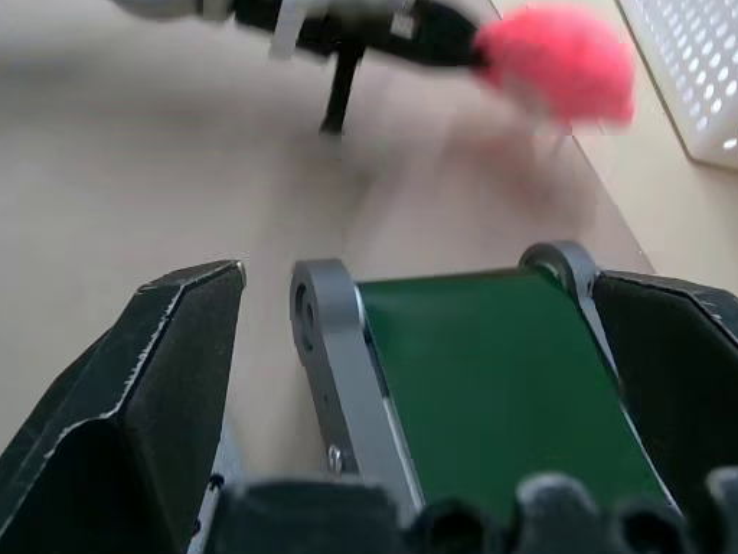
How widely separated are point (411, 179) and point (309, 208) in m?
0.063

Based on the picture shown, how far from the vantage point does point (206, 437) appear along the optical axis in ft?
0.267

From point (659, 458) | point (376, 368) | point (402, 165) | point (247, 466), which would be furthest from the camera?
point (402, 165)

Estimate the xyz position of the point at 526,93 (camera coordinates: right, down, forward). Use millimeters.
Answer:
(76, -89, 270)

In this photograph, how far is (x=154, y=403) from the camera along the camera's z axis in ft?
0.206

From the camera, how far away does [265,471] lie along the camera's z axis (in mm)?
207

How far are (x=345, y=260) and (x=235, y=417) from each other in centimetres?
8.9

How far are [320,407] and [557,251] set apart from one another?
0.107m

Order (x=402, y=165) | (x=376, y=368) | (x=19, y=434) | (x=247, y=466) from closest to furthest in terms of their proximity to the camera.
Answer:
(x=19, y=434), (x=376, y=368), (x=247, y=466), (x=402, y=165)

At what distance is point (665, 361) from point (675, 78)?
0.415 metres

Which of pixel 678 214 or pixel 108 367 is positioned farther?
pixel 678 214

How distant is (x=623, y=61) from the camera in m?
0.250

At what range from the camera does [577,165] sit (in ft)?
1.159

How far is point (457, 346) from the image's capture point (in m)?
0.183

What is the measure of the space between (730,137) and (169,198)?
34.9 cm

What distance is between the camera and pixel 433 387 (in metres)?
0.172

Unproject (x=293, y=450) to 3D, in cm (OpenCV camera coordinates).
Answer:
(-2.8, 6.4, 21.4)

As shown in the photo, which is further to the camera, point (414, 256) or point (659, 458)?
point (414, 256)

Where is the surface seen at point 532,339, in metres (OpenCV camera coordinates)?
(0.055, 0.021, 0.192)

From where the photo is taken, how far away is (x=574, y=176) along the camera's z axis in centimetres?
34.7

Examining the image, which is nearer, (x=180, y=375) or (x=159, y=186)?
(x=180, y=375)

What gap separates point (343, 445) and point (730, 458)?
107 millimetres

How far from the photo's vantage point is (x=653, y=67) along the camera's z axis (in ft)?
1.444
